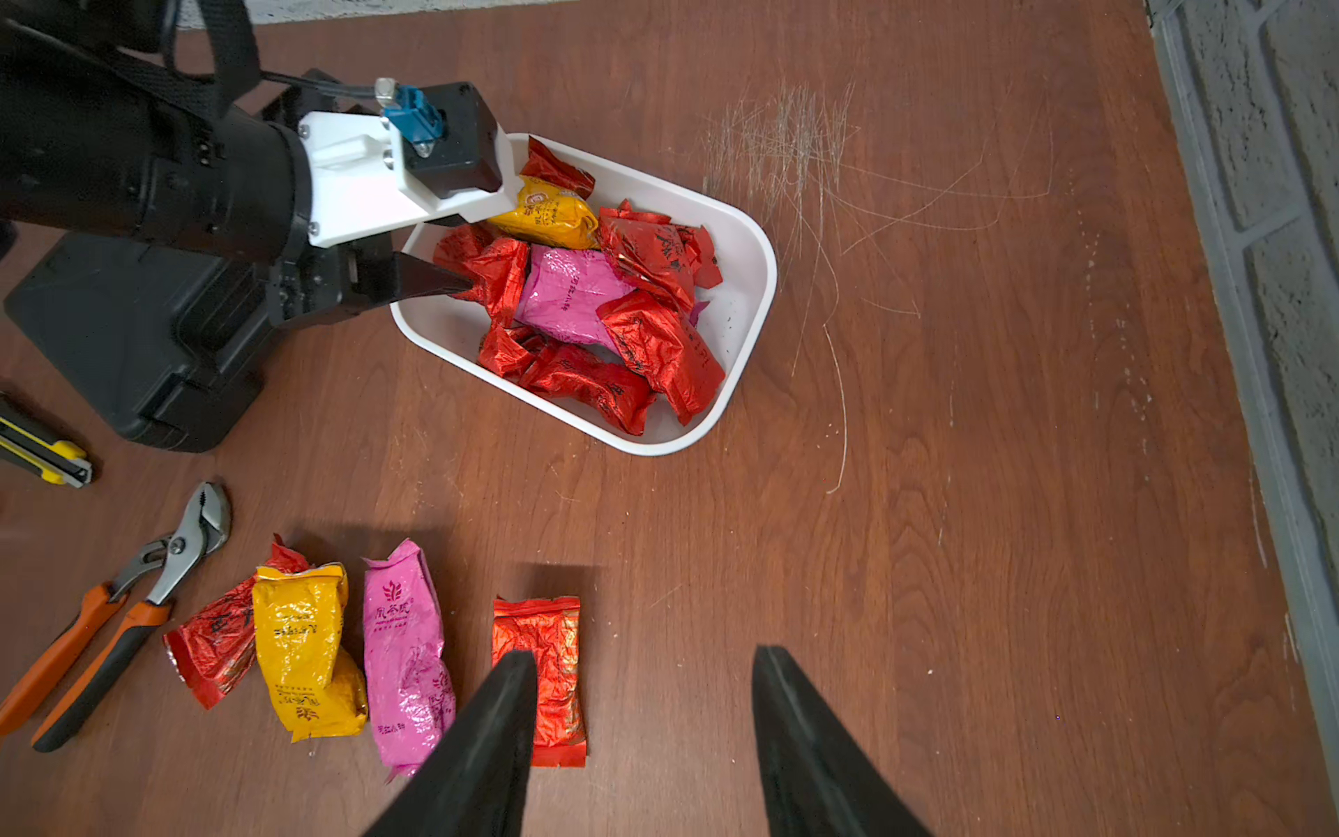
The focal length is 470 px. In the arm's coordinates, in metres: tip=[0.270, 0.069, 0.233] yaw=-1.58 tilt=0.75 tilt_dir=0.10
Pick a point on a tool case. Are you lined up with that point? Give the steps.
Tool case: pixel (145, 342)
Spot straight below the gripper: (683, 594)
Error right in the image ≈ -0.376 m
Error up in the image ≈ 0.154 m
Image right, in the arm's axes = (cos(yaw), sin(yaw)) = (cos(-1.58), sin(-1.58)) = (-0.009, -1.000)
Image up, in the arm's axes = (-sin(yaw), cos(yaw)) = (1.000, -0.009)
Move = error right * image right + error up * image up = -0.376 * (-0.009, -1.000) + 0.154 * (1.000, -0.009) = (0.157, 0.375) m
Goal = tip + move = (0.270, 0.069) + (0.157, 0.375) = (0.427, 0.444) m
Distance to move = sqrt(0.157^2 + 0.375^2) = 0.407 m
Lined up (within 0.02 m)? 0.407 >= 0.02, so no
